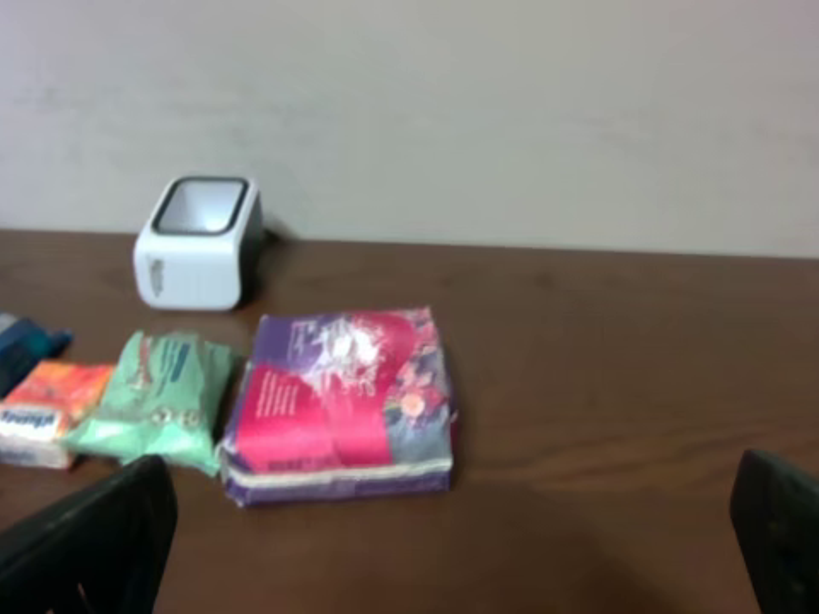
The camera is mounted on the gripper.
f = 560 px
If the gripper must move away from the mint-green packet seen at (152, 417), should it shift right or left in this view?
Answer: right
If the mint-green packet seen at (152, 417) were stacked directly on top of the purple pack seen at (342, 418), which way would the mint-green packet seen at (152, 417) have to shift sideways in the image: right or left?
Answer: right
